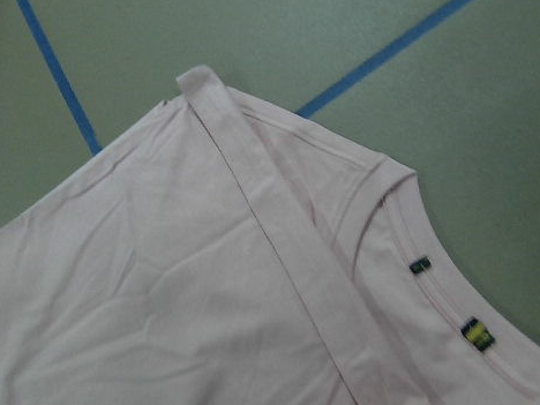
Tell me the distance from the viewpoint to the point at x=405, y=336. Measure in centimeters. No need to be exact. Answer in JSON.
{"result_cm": 31}
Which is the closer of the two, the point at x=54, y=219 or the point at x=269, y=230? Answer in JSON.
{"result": "point at x=269, y=230"}
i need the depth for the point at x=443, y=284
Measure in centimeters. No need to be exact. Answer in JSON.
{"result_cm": 31}
